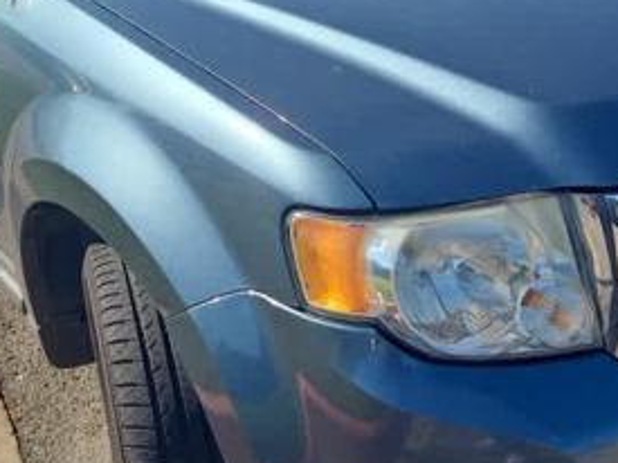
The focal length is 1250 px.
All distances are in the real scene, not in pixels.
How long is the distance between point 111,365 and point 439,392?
72 centimetres

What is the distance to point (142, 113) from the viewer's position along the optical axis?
2.26 m

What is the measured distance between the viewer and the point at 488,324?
6.38ft

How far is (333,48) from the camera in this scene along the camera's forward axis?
2235mm

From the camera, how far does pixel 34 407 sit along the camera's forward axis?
12.2 ft

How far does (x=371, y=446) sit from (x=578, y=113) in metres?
0.61

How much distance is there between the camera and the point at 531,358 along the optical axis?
76.8 inches

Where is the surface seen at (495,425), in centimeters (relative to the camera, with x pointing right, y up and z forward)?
(28, -29, 188)

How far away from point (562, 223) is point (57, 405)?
2150 mm

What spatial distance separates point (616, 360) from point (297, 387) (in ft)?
1.65

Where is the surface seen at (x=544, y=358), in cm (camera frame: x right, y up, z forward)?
(37, -20, 195)

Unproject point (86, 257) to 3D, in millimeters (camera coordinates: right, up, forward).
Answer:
(-448, -50, 2589)

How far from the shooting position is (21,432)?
359 cm

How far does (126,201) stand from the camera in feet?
7.36

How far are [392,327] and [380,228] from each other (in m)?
0.15

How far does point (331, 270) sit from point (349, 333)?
101 millimetres

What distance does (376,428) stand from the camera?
1895 mm

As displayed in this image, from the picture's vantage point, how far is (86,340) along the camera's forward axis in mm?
3025
